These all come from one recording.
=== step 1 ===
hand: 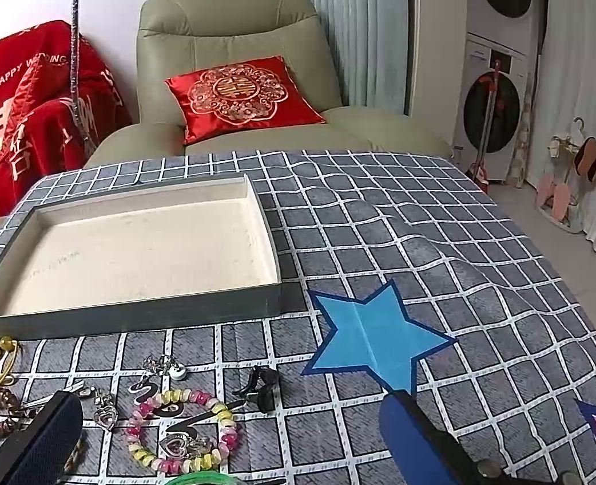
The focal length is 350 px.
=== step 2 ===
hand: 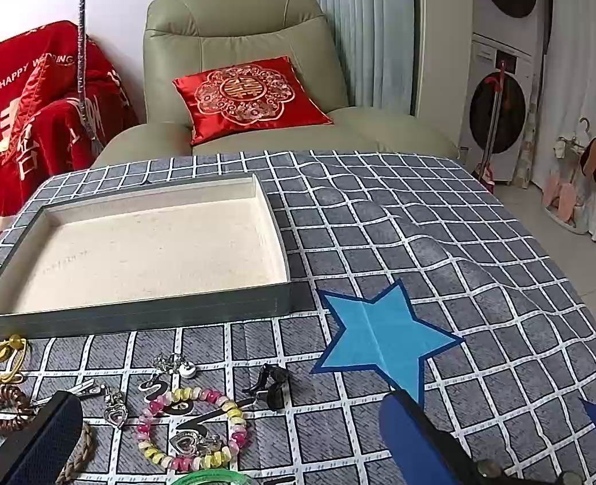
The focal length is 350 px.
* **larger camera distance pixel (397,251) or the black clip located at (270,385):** Pixel (397,251).
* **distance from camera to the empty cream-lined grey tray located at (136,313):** 24.7 cm.
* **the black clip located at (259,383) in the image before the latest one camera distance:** 22.6 cm.
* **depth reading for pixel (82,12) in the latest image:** 65.1 cm.
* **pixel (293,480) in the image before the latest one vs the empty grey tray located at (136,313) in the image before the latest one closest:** Pixel (293,480) in the image before the latest one.
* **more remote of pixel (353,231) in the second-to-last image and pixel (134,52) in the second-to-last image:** Pixel (134,52) in the second-to-last image.
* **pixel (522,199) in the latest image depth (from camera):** 188.3 cm.
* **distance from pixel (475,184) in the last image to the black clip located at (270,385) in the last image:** 49.5 cm.
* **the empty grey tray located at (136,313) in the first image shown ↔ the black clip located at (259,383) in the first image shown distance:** 10.9 cm.
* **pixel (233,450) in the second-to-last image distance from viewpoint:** 18.6 cm.
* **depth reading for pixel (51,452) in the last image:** 6.3 cm.
